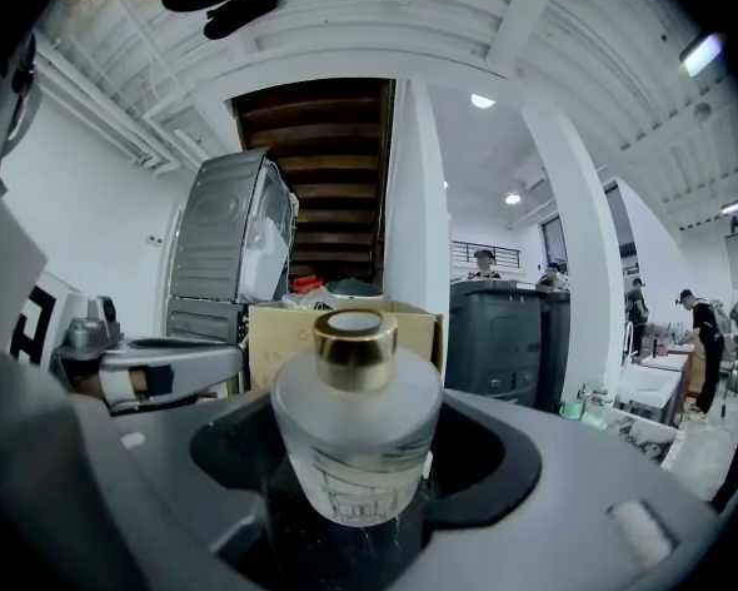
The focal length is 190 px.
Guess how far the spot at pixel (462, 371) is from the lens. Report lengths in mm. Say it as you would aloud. Eight hundred twenty-nine millimetres
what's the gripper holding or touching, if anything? a frosted bottle
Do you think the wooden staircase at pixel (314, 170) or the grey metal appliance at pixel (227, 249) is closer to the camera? The grey metal appliance
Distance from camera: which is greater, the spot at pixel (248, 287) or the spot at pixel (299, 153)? The spot at pixel (299, 153)
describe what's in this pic A fisheye wrist view of a bottle up close at the gripper, with a cardboard box, grey appliances and the underside of a wooden staircase behind it, and people working near sinks on the right of a white room.
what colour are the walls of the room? The walls are white.
